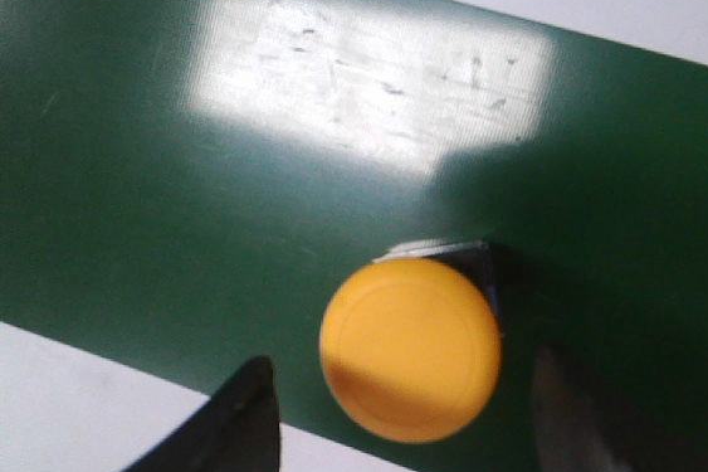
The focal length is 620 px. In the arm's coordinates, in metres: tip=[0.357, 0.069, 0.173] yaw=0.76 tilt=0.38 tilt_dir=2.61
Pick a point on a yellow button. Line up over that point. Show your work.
Yellow button: pixel (409, 329)
Where the gripper would land: (415, 399)
Error right in the picture ≈ -0.001 m
Error up in the picture ≈ 0.013 m
Picture right, in the arm's axes = (cos(yaw), sin(yaw)) = (cos(0.76), sin(0.76)) = (0.725, 0.689)
Picture up, in the arm's axes = (-sin(yaw), cos(yaw)) = (-0.689, 0.725)
Move = error right × picture right + error up × picture up = -0.001 × (0.725, 0.689) + 0.013 × (-0.689, 0.725) = (-0.010, 0.009) m
Target = tip + move = (0.357, 0.069) + (-0.010, 0.009) = (0.347, 0.078) m
Length of the move = √((-0.010)² + 0.009²) = 0.013 m
Lined up before the move (within 0.02 m)? 0.013 < 0.02, so yes
